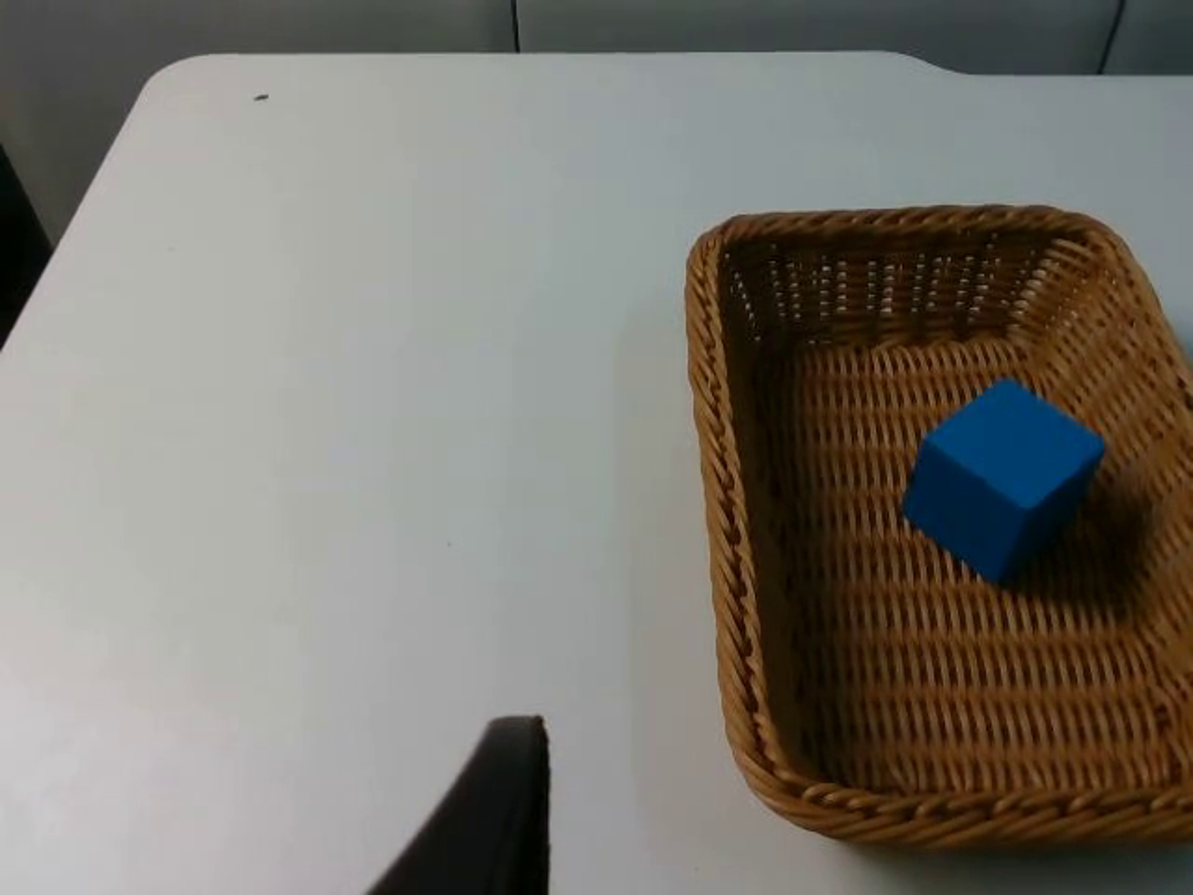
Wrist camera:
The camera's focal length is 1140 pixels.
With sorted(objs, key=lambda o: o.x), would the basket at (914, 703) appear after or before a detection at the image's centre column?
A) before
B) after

B)

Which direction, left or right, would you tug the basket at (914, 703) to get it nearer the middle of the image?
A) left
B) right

A)

